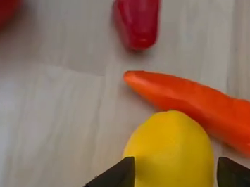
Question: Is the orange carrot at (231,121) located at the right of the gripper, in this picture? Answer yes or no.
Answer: Yes

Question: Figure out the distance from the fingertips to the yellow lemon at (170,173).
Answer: 5 mm, roughly.

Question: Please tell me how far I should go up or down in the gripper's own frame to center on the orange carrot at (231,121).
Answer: I'd say 8 mm up.

